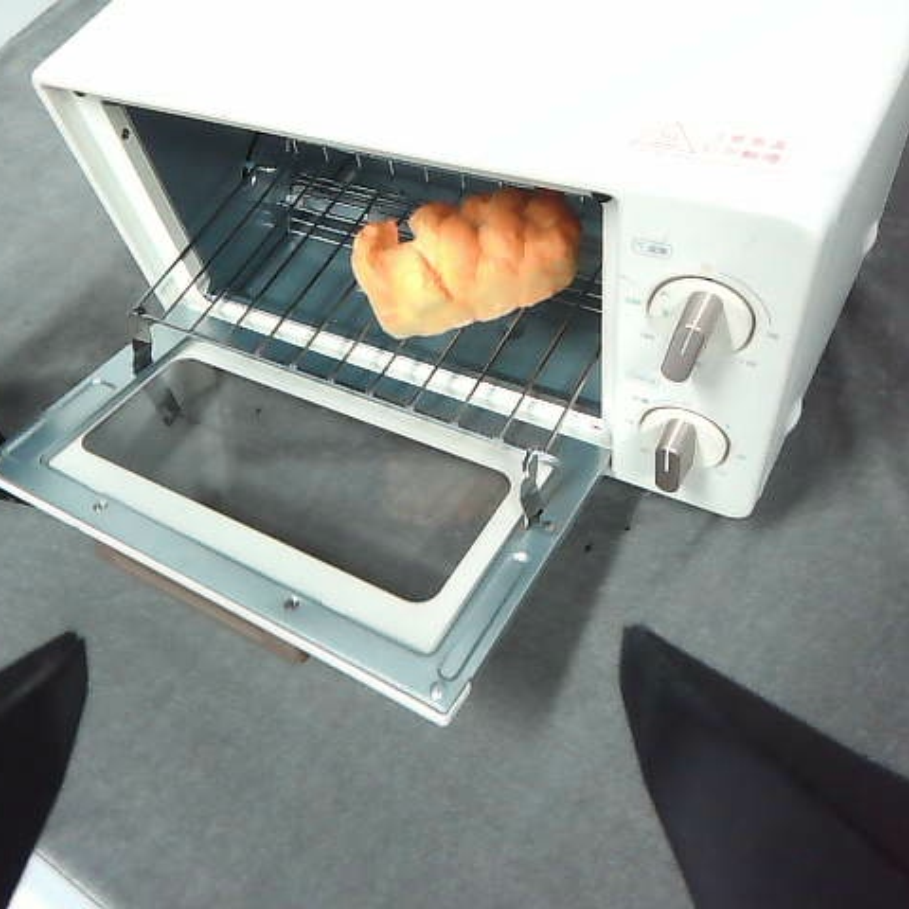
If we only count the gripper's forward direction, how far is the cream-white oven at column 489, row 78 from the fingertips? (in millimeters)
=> 257 mm
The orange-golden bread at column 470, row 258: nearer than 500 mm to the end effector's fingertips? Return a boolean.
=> true
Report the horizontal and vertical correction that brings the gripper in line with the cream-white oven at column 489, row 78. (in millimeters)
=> right by 53 mm / up by 87 mm
